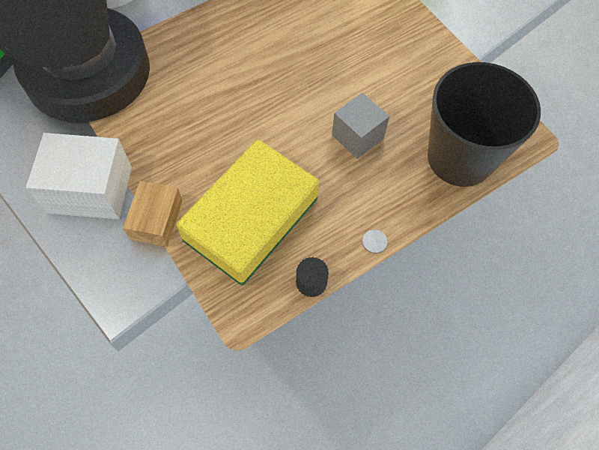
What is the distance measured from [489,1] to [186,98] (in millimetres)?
351

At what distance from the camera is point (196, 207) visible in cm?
49.7

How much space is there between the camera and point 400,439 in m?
1.059

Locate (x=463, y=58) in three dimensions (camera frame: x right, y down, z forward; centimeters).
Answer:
(17.2, -17.4, 61.5)

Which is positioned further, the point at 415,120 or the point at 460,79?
the point at 415,120

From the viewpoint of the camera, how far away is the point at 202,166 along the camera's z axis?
0.554m

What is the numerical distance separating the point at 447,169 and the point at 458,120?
2.43 inches

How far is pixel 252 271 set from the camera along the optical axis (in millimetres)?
499

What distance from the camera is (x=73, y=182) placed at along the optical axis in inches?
19.30

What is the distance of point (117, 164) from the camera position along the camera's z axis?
1.684 feet

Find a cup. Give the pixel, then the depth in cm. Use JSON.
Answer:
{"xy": [479, 118], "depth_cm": 55.2}

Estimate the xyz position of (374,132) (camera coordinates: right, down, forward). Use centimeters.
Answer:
(6.8, -8.5, 54.0)

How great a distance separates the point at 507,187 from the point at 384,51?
769 millimetres

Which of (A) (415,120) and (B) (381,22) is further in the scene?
(B) (381,22)

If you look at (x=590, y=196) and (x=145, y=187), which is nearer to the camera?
(x=145, y=187)

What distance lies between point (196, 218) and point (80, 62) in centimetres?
17.3

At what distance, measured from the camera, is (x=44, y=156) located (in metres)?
0.501

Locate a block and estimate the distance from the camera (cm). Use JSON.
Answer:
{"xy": [153, 214], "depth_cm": 50.5}

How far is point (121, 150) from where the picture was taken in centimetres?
52.0
